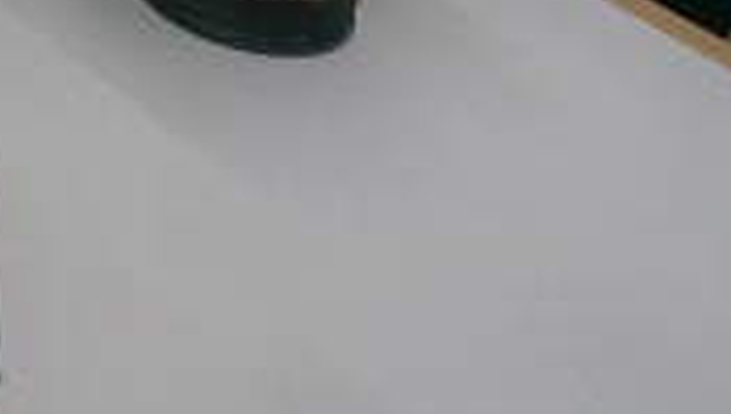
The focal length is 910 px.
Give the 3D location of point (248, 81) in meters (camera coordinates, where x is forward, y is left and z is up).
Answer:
(0.287, 0.038, 0.040)

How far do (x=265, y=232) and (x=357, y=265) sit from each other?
2.5 cm

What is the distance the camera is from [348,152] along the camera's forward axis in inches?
10.77

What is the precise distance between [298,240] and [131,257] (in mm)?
45

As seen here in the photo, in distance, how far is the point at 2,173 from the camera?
0.713ft

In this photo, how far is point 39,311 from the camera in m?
0.19

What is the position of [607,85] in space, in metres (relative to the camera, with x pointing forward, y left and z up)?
(0.370, -0.097, 0.050)

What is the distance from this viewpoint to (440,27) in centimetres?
36.6

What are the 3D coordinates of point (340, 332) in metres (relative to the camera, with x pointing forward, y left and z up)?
(0.215, 0.006, -0.029)

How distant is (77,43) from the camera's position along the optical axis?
0.27 m

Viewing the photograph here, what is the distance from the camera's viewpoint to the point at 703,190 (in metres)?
0.33

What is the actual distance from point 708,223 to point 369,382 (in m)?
0.16

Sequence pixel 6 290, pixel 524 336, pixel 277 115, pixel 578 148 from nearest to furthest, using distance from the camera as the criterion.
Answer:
pixel 6 290 < pixel 524 336 < pixel 277 115 < pixel 578 148

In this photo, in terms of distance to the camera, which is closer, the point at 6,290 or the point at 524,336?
the point at 6,290

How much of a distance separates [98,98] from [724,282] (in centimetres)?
19.5

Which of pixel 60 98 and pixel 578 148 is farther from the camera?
pixel 578 148

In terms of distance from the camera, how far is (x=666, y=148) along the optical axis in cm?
34.5

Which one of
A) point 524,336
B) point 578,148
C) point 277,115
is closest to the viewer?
point 524,336

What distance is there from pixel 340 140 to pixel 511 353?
8.6cm

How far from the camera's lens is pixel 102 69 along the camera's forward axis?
0.27 m

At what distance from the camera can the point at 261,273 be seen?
0.22m

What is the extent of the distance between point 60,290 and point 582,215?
0.538 feet
